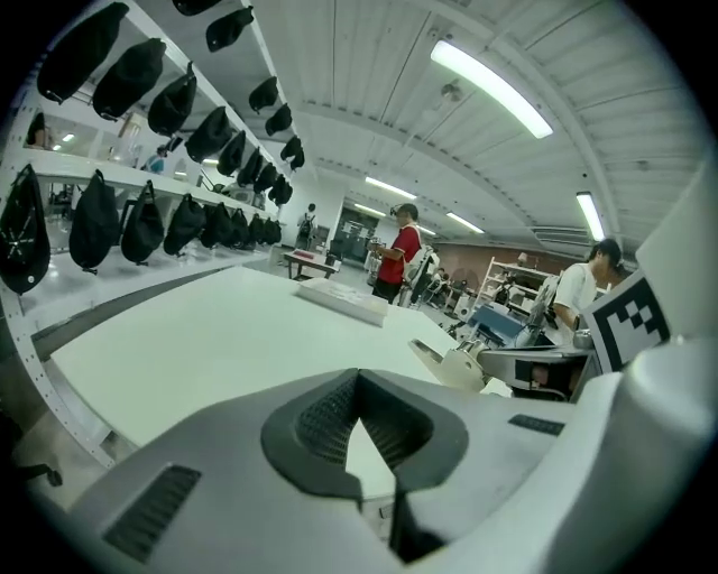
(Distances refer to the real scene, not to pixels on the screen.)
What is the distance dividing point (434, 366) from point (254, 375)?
0.233m

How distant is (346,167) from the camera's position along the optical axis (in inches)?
148.96

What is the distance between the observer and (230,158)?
0.599m

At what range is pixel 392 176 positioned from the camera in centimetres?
362.4

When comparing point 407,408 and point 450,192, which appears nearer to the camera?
point 407,408

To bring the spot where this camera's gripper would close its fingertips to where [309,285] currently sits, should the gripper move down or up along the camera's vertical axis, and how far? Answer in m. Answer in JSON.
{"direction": "up", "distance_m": 0.063}

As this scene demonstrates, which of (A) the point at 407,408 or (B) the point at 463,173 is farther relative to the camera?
(B) the point at 463,173

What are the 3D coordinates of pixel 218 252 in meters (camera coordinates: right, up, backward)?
(-0.966, 0.249, -0.973)

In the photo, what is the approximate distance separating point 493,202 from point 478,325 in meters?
2.670

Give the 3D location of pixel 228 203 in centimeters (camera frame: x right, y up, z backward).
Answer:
(-74.3, 49.2, -77.7)

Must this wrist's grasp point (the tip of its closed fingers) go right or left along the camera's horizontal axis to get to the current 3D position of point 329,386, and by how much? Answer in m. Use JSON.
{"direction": "left", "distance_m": 0.023}

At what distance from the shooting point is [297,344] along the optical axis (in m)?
0.274

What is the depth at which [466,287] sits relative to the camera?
14.848 ft

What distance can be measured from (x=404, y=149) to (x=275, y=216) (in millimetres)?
2528

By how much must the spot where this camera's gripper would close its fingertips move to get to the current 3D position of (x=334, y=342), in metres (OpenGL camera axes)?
(-0.051, -0.051, -0.207)

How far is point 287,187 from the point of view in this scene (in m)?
1.426

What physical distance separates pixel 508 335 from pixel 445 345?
7.556 feet

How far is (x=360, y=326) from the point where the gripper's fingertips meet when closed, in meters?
0.308

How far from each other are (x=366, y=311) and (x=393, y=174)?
13.765 feet

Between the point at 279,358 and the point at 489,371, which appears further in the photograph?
the point at 279,358

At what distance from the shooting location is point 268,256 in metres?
1.761

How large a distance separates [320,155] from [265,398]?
4.813 metres

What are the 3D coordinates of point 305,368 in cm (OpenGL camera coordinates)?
(-7.5, -11.6, -22.7)

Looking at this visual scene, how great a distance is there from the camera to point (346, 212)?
4796mm

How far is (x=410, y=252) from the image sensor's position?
4.567 ft

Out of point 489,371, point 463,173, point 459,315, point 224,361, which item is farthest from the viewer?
point 459,315

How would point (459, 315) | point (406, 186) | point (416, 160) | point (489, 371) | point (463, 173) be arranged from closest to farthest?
1. point (489, 371)
2. point (463, 173)
3. point (416, 160)
4. point (406, 186)
5. point (459, 315)
